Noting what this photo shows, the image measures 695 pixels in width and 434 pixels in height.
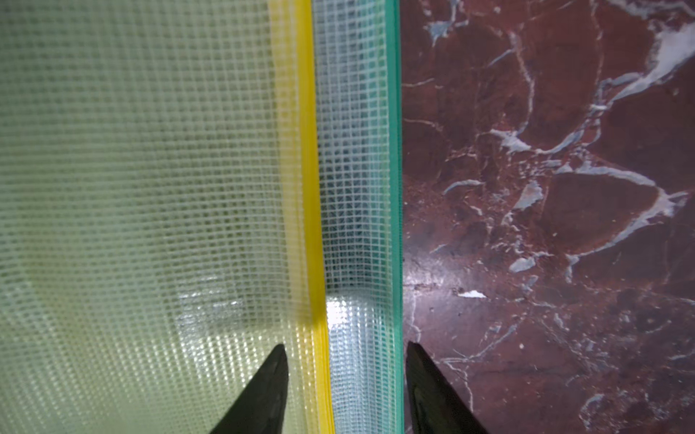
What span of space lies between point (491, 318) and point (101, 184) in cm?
17.3

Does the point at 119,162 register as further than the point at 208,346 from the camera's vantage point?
No

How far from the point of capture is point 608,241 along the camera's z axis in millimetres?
119

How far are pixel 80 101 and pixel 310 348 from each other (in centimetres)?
11.5

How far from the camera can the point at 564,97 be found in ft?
0.321

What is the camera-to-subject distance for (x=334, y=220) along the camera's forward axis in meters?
0.098

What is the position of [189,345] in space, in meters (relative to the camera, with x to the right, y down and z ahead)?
(-0.066, 0.051, 0.102)

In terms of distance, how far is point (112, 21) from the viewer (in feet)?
0.234

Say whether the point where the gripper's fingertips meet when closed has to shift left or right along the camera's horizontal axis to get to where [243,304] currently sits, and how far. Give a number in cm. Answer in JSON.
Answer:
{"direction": "left", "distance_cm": 4.2}

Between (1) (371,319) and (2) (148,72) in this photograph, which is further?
(1) (371,319)

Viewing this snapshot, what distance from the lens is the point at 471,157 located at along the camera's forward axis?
0.100m

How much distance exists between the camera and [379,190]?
0.096 m

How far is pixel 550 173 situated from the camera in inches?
4.17

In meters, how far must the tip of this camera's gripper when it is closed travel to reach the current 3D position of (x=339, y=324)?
0.017

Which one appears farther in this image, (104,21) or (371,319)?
(371,319)

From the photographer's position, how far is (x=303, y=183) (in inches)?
3.47

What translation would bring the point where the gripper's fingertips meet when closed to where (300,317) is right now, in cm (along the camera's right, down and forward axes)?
(-1.9, -1.1, 0.7)

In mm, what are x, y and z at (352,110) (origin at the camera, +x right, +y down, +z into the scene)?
(2, -36, 88)

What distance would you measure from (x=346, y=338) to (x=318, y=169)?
75 millimetres

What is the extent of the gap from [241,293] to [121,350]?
5.4 cm

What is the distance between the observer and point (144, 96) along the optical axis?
77mm

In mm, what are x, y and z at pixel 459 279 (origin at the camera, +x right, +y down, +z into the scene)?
(54, 28, 115)

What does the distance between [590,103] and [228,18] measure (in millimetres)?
139

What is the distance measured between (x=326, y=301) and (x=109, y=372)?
0.308 feet

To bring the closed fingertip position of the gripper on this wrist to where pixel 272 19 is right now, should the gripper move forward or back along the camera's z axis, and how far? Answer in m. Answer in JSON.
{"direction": "back", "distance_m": 0.020}
